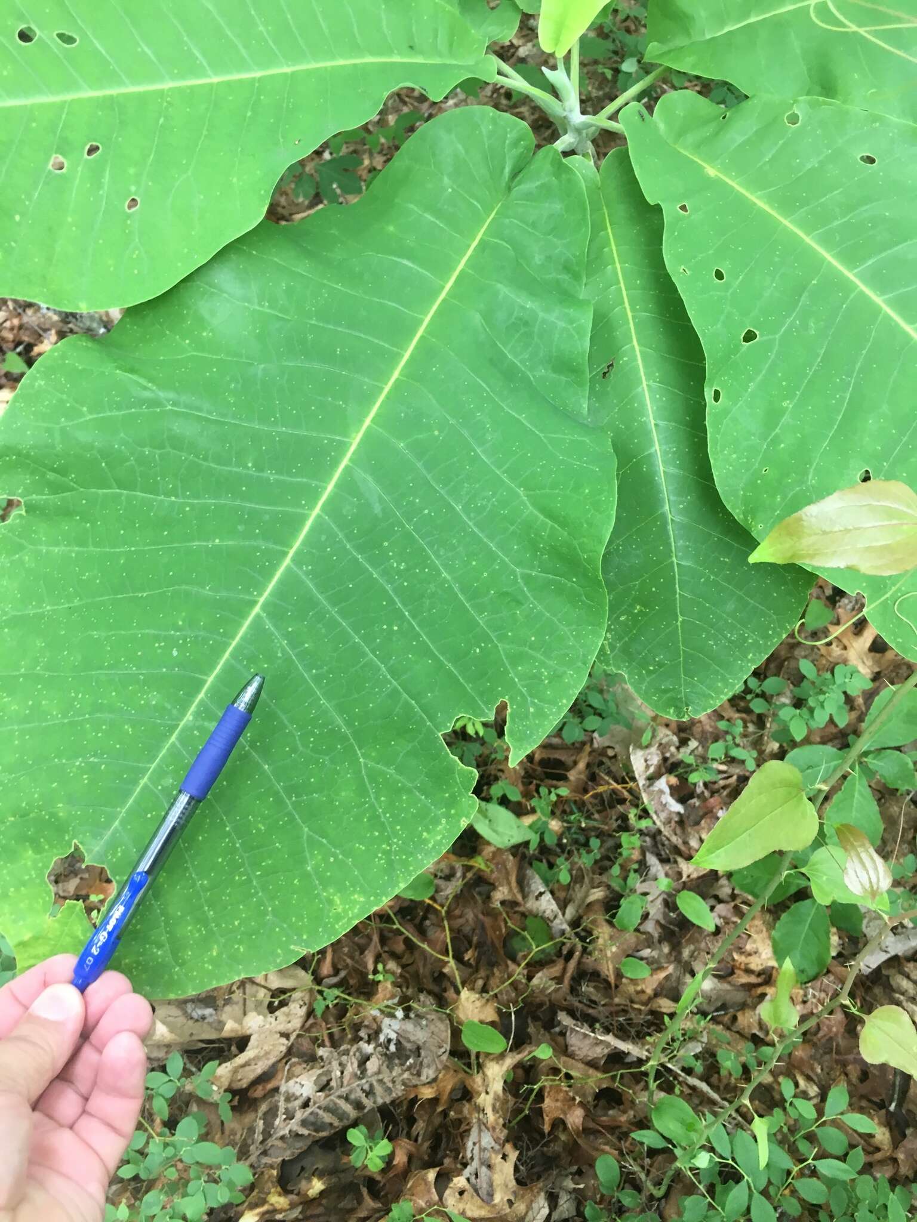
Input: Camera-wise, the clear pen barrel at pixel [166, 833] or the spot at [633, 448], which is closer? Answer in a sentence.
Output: Comparing the clear pen barrel at pixel [166, 833] and the spot at [633, 448], the smaller distance from the camera belongs to the clear pen barrel at pixel [166, 833].
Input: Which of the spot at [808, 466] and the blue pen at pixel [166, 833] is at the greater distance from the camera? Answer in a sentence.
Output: Between the blue pen at pixel [166, 833] and the spot at [808, 466], the one that lies farther from the camera is the spot at [808, 466].
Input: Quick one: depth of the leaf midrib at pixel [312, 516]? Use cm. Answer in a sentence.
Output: In this image, the depth of the leaf midrib at pixel [312, 516] is roughly 41.5 centimeters.
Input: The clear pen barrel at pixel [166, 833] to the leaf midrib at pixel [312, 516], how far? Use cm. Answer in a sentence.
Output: The clear pen barrel at pixel [166, 833] and the leaf midrib at pixel [312, 516] are 13.5 centimeters apart.
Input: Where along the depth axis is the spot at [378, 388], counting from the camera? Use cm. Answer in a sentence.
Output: The range from the camera to the spot at [378, 388] is 43.5 centimeters.
